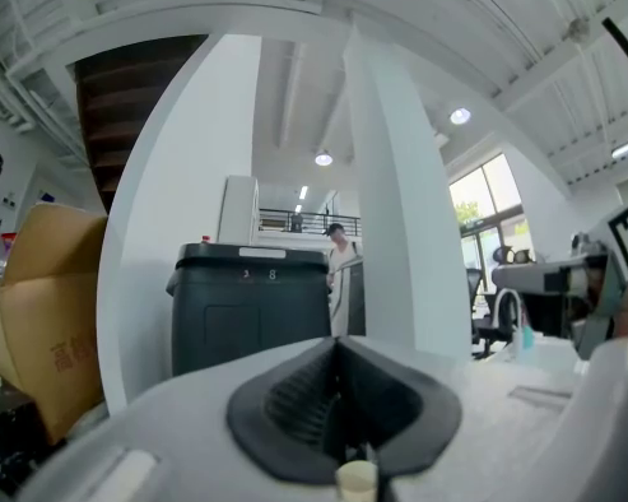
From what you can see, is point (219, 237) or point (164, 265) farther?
point (219, 237)

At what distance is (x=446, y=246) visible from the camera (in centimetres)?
44.8

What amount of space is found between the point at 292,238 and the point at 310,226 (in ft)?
3.723

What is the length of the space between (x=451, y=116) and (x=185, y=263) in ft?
20.848

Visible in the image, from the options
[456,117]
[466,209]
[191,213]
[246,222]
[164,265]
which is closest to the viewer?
[164,265]

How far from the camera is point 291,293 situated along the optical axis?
616 millimetres

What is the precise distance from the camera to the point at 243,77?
1.474 metres

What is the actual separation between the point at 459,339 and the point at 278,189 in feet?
21.960

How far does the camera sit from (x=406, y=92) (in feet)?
1.878

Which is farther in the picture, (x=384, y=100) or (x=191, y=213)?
(x=191, y=213)

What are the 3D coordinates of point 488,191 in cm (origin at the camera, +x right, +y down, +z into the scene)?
(526.7, -177.0, 435.7)

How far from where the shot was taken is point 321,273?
0.683 metres

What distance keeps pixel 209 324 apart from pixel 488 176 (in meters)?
7.196

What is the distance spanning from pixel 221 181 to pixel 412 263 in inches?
62.44

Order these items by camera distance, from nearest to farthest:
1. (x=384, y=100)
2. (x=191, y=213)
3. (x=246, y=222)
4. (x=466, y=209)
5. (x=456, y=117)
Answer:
(x=384, y=100), (x=191, y=213), (x=246, y=222), (x=456, y=117), (x=466, y=209)

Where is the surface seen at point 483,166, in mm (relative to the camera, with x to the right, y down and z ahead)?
(5279, -2639, 4412)

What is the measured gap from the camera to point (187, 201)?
907mm

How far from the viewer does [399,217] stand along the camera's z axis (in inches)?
17.54

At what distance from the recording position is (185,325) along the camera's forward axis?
1.624 ft

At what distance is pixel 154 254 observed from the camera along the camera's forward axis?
641 millimetres

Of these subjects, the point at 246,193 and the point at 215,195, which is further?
the point at 246,193

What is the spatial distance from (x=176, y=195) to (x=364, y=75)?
991mm

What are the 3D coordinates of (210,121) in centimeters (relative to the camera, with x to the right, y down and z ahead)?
(-67.5, -82.0, 101.4)
